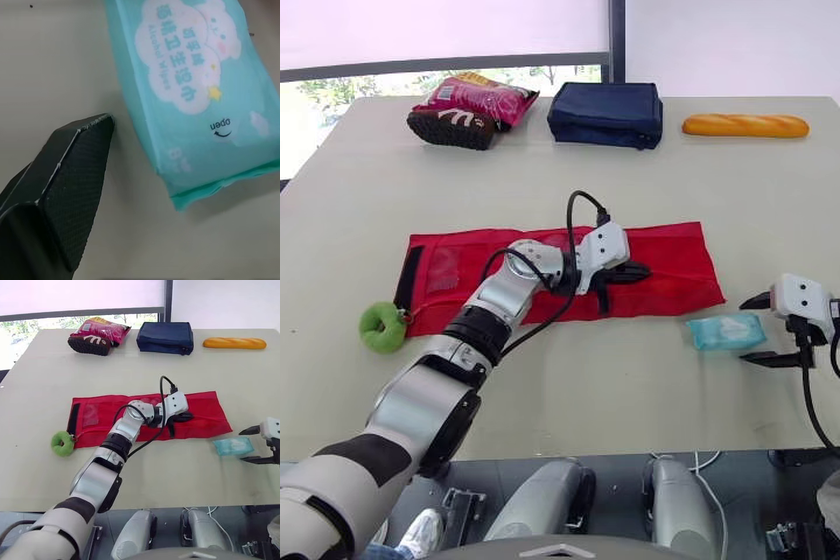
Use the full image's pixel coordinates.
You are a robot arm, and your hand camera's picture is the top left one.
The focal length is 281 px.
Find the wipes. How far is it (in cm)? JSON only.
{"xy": [189, 58], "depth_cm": 8.9}
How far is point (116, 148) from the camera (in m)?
0.101
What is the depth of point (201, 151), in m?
0.083
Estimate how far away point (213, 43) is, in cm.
9.1
